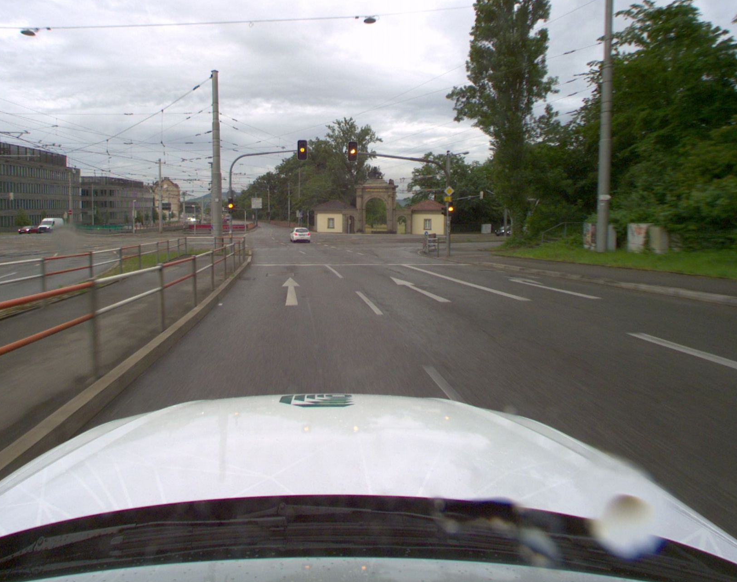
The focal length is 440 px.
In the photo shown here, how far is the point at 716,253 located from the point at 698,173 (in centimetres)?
580

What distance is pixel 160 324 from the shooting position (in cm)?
680

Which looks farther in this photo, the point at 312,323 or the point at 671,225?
the point at 671,225

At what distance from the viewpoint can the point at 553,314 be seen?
8591 millimetres

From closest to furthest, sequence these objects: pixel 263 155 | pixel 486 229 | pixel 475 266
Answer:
pixel 475 266, pixel 263 155, pixel 486 229

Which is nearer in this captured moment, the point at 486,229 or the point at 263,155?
the point at 263,155

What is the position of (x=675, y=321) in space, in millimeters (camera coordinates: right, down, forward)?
(4918, 425, 8125)

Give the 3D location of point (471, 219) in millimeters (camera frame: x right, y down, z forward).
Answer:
(16329, -11864, 74446)

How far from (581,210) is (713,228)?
18673 mm

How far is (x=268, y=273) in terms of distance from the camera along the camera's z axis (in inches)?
606

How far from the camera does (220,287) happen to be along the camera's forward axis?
11044mm

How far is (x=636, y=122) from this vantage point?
85.8ft

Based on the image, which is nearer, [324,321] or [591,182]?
[324,321]

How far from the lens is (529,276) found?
15537 millimetres

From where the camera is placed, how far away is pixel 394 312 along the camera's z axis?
28.0 ft

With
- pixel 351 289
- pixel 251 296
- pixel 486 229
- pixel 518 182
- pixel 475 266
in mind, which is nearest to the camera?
pixel 251 296

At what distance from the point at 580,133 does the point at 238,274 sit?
1075 inches

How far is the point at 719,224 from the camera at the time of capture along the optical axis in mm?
15520

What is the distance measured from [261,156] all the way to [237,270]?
9.61 meters

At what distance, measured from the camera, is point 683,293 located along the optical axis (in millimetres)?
10303

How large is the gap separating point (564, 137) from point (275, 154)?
2321cm

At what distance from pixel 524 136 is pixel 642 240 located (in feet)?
40.3

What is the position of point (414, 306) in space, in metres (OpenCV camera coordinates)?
(0.87, 0.27, 9.34)
